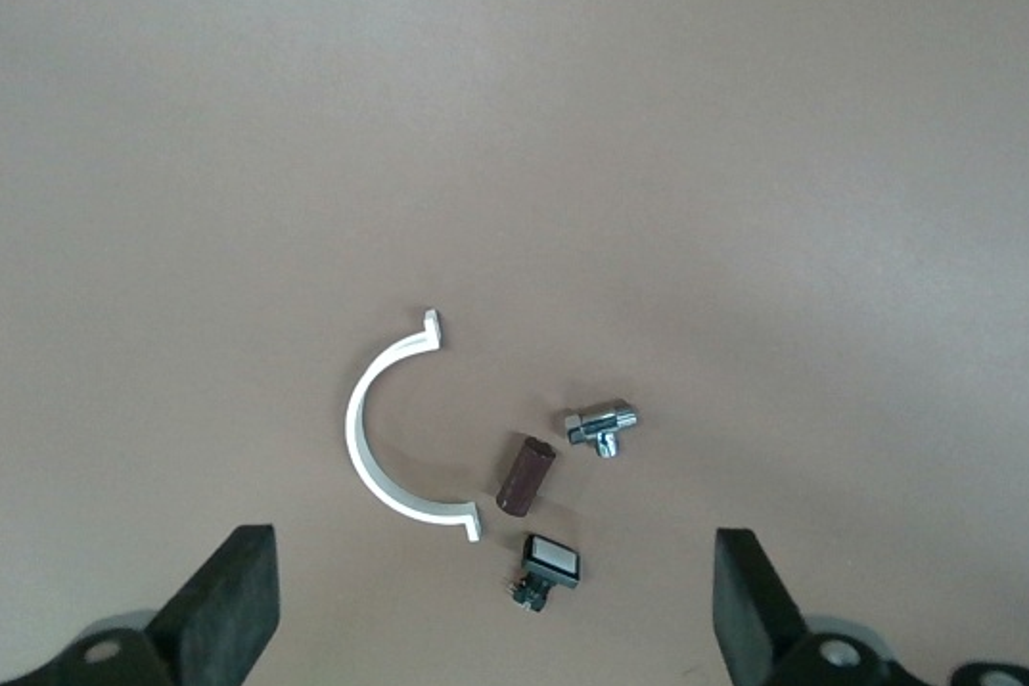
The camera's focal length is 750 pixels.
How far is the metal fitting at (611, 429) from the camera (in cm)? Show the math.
Actual size ≈ 5.7 cm
Edges: (570, 439), (637, 423)
Apparent size = √((637 − 570)² + (439 − 423)²) = 69 px
Distance = focal length × actual size / apparent size = 750 × 5.7 / 69 = 62.0 cm
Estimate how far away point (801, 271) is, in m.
0.604
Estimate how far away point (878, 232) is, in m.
0.598
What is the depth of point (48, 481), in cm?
64.1
